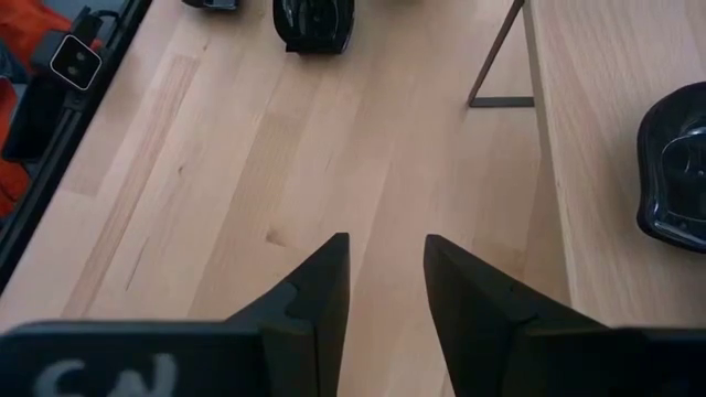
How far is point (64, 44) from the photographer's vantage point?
357 mm

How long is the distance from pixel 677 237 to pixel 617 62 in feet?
0.355

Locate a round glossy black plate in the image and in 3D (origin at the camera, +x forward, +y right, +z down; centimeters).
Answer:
(674, 171), at (16.0, 14.5, -1.2)

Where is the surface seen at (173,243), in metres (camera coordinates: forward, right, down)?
(0.349, -0.176, 0.045)

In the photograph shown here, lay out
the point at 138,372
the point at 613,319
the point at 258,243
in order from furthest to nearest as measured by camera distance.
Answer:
the point at 258,243 > the point at 613,319 > the point at 138,372

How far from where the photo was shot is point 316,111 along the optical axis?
0.377 meters

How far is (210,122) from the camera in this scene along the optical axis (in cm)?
38.2

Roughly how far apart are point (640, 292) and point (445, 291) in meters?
0.149

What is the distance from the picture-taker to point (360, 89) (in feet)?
1.248

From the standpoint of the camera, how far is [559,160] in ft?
0.638

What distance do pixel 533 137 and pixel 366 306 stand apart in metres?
0.231

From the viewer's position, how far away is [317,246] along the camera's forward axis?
1.114 ft

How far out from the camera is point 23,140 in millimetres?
524

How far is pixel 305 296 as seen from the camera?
0.067m

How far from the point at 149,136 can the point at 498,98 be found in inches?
14.52

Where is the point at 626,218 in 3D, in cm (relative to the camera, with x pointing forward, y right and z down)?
(18.4, 14.1, 1.1)

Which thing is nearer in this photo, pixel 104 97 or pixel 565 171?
pixel 565 171

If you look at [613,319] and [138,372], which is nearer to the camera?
[138,372]
